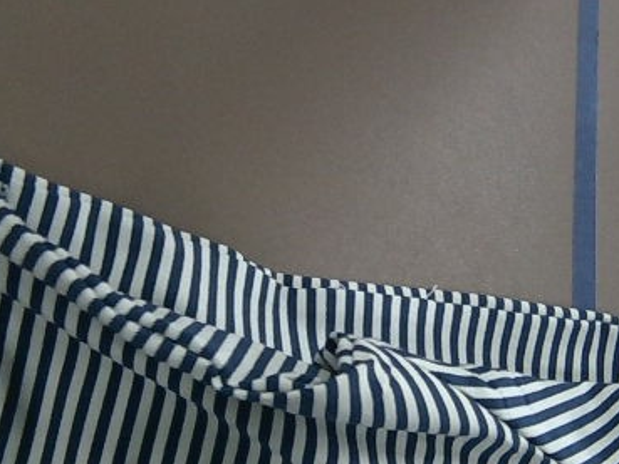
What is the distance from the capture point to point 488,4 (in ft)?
1.092

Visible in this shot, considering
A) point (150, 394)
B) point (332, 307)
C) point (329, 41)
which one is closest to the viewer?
point (150, 394)

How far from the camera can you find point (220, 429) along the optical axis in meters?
0.232

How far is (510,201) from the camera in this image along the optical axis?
0.971 ft

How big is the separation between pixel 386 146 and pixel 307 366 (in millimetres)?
93

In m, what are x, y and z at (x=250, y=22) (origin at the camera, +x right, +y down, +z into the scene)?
(-0.022, -0.078, 0.298)

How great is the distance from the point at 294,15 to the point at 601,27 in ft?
0.462

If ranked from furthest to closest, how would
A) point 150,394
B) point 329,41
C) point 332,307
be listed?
point 329,41, point 332,307, point 150,394

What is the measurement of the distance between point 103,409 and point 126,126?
9.6cm

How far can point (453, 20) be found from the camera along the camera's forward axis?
1.065 ft

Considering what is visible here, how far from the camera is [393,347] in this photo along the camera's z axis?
252mm

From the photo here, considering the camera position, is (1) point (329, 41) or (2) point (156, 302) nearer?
(2) point (156, 302)

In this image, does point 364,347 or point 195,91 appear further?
point 195,91

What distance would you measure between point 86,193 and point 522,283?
15.5 centimetres

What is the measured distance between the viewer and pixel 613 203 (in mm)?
309

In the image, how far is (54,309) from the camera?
0.742ft

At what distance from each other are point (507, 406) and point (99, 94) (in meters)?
0.172

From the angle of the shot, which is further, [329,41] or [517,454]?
[329,41]

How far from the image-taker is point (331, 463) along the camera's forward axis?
233mm

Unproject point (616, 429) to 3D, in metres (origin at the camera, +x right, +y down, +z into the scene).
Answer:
(0.107, 0.069, 0.264)

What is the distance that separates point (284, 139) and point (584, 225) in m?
0.121

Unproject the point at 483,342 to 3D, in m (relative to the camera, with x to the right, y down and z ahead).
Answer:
(0.060, 0.038, 0.263)

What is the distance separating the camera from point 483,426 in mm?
245
